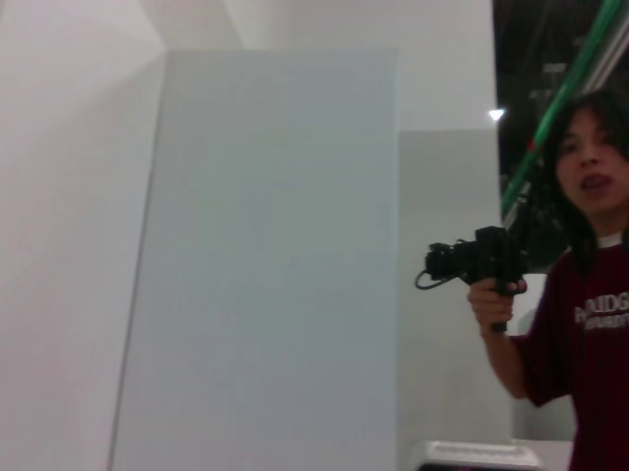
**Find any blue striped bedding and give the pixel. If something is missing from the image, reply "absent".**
absent

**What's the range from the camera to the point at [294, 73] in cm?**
Approximately 100.7 centimeters.

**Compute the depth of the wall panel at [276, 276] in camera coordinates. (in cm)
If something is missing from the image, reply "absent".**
Approximately 90.8 centimeters.

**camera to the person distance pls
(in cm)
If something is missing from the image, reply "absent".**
Approximately 111.5 centimeters.

